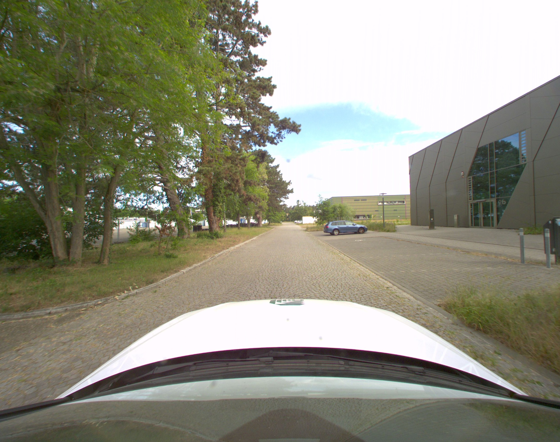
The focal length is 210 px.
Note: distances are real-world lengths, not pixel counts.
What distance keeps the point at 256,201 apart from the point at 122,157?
15983 millimetres

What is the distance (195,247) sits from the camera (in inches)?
440

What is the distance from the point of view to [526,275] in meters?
5.41

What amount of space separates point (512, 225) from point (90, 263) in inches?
1036

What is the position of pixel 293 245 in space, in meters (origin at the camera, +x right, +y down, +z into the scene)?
(0.60, 1.61, 13.36)

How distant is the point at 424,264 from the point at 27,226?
513 inches

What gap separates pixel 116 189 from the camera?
25.2ft

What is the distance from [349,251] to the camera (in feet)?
35.1

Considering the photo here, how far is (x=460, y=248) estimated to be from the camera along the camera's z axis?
31.4 ft

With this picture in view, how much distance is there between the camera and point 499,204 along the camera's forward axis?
57.5ft

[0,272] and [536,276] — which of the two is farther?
[0,272]

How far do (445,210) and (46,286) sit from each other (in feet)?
99.2

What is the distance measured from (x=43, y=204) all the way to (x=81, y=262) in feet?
6.71

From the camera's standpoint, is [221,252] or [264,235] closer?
[221,252]

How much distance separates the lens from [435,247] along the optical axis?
10.4 metres

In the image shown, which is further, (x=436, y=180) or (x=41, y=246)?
(x=436, y=180)

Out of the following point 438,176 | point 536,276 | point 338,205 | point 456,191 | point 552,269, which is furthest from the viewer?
point 338,205

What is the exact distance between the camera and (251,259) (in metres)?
8.72

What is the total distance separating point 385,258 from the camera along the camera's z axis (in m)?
8.47

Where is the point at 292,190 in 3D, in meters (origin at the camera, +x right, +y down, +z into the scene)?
(1.82, -6.28, 46.07)

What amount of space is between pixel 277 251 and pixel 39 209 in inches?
332

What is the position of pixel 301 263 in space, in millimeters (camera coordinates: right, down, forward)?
(636, 1553, 7493)

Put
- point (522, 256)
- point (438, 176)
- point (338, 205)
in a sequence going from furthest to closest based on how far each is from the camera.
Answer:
point (338, 205) → point (438, 176) → point (522, 256)
